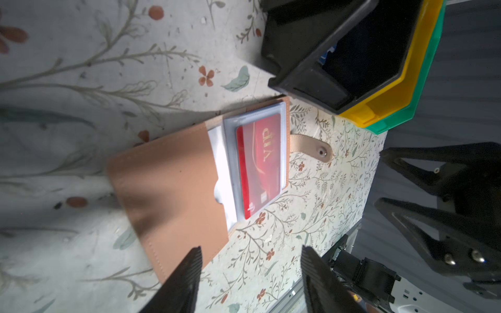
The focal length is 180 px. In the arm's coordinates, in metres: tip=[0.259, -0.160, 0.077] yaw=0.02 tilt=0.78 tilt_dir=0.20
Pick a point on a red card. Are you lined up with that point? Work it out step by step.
Red card: pixel (258, 136)
Going straight down, the gripper lands at: (202, 212)
Error right in the picture ≈ 0.057 m
Error up in the picture ≈ 0.045 m
Picture right, in the arm's axes = (cos(yaw), sin(yaw)) = (cos(0.02), sin(0.02)) = (1.000, 0.020)
Picture up, in the arm's axes = (-sin(yaw), cos(yaw)) = (-0.020, 1.000)
Move = error right × picture right + error up × picture up = 0.057 × (1.000, 0.020) + 0.045 × (-0.020, 1.000) = (0.056, 0.046) m
New position = tip + move = (0.259, -0.160) + (0.056, 0.046) = (0.315, -0.114) m
Length of the move = √(0.056² + 0.046²) = 0.072 m
Lined up (within 0.02 m)? 0.072 ≥ 0.02, so no
